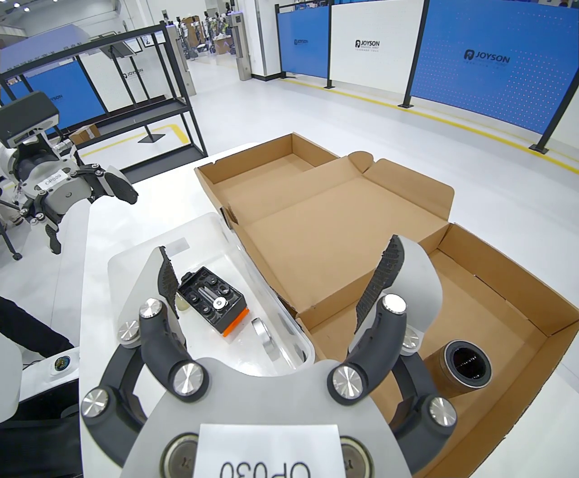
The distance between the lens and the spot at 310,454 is 1.9 inches.
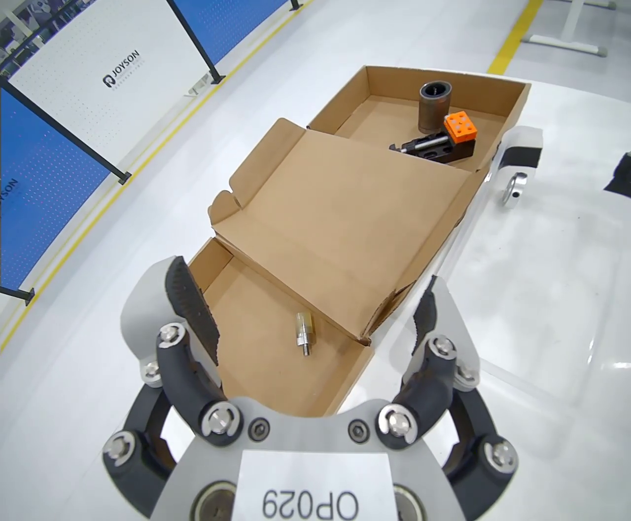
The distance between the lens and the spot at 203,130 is 81.8 inches.
